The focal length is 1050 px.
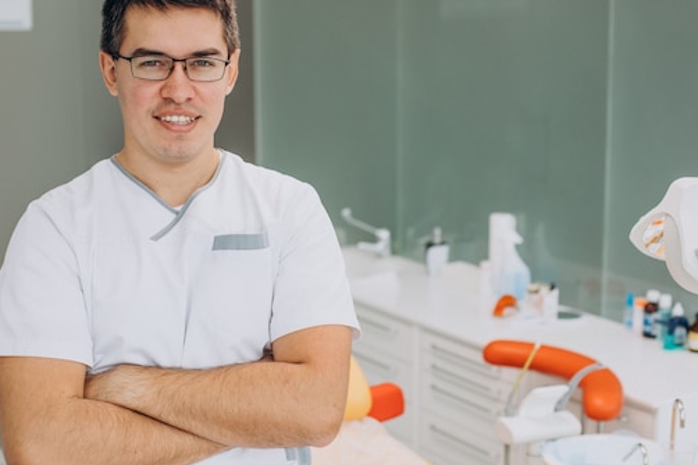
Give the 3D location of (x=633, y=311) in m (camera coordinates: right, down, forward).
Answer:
(0.84, 0.23, 3.10)

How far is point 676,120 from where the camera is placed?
2.98 meters

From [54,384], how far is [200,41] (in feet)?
1.80

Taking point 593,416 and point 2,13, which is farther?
point 2,13

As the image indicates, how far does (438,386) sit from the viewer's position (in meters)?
3.28

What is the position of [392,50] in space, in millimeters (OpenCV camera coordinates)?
(168, -698, 4061)

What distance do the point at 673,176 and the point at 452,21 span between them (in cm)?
109

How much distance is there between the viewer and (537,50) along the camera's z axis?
3.39m

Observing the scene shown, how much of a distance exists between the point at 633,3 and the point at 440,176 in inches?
43.4

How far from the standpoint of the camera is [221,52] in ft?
5.34

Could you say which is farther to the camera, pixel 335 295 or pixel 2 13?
pixel 2 13

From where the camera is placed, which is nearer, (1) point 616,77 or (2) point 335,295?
(2) point 335,295

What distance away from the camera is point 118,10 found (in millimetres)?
1613

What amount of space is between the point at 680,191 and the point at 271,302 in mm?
708

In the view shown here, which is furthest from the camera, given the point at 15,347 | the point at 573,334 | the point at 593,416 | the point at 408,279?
the point at 408,279

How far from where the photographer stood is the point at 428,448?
336cm

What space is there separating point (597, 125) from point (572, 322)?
604 millimetres

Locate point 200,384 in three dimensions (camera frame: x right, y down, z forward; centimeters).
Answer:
(-21, 21, 149)

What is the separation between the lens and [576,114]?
10.8ft

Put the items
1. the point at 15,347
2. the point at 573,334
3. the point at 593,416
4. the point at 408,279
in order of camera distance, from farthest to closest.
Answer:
the point at 408,279 → the point at 573,334 → the point at 593,416 → the point at 15,347

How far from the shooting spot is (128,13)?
160 centimetres

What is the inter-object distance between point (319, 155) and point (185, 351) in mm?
2716

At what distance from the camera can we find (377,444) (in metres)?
2.68
